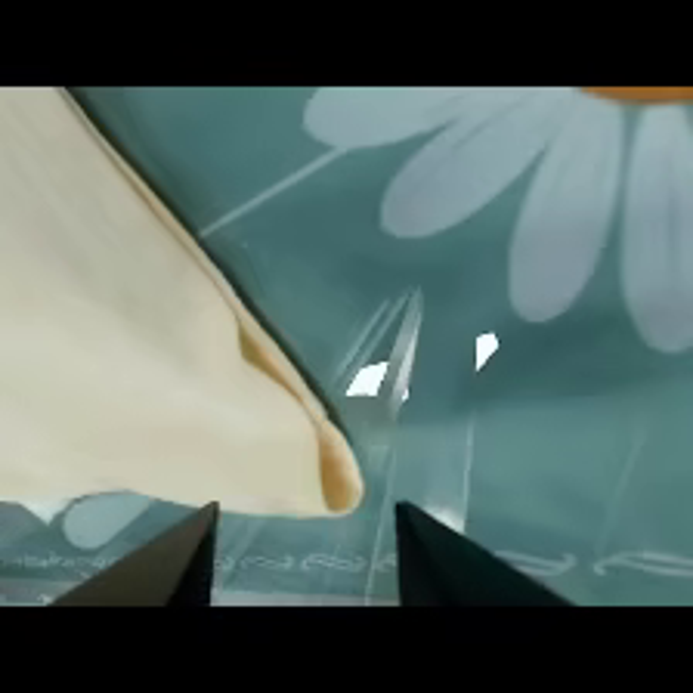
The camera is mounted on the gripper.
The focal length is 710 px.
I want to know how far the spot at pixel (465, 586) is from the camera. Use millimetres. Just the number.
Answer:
142
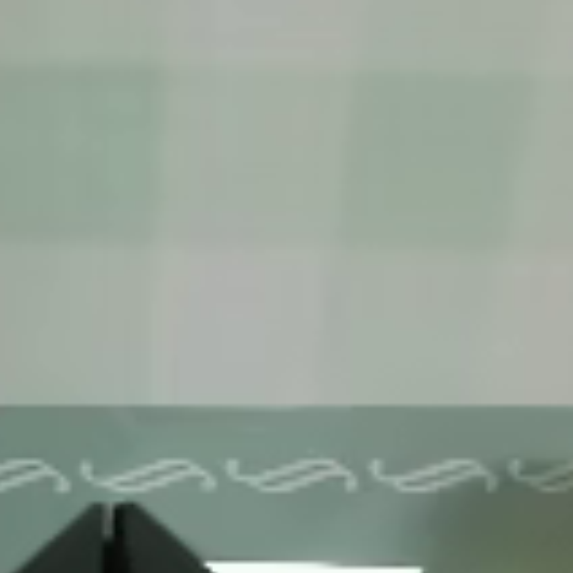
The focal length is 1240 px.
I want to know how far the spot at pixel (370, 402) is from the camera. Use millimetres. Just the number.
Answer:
327
